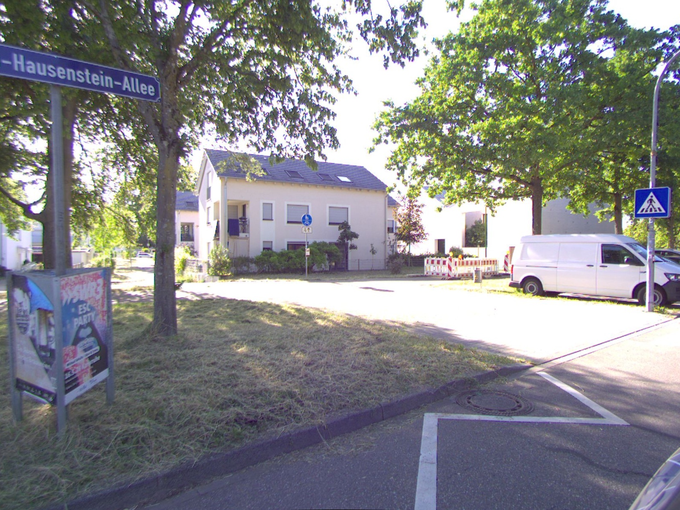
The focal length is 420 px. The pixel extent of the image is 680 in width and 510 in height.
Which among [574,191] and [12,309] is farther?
[574,191]

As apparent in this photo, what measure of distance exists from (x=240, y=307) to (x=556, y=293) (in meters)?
11.2

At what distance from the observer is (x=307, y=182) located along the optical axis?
33.6 meters

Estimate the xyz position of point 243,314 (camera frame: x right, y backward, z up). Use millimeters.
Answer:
(-2005, -8767, -1180)

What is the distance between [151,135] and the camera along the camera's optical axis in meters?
5.77

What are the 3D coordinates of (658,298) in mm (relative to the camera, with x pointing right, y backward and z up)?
(8826, -11666, -1173)

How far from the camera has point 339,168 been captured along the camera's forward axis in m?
38.7

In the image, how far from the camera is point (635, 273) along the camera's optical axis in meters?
12.0

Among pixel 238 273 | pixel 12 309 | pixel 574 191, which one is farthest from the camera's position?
pixel 238 273

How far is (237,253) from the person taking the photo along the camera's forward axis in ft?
104

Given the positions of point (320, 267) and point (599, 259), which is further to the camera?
point (320, 267)

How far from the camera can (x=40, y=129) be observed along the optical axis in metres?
6.84

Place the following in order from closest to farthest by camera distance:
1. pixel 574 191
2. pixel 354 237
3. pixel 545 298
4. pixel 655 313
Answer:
pixel 655 313, pixel 545 298, pixel 574 191, pixel 354 237

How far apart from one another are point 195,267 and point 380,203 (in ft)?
53.7

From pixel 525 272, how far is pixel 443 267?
436 inches

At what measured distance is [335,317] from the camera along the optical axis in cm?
861

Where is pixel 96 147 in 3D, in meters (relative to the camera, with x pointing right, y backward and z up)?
(-11.02, -19.07, 4.69)

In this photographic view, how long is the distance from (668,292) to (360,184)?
2665 cm

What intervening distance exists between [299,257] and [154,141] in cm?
2459

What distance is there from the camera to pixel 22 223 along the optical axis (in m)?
21.7

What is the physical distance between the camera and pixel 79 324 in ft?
24.1

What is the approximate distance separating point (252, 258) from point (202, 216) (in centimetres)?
1058

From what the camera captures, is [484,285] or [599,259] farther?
[484,285]
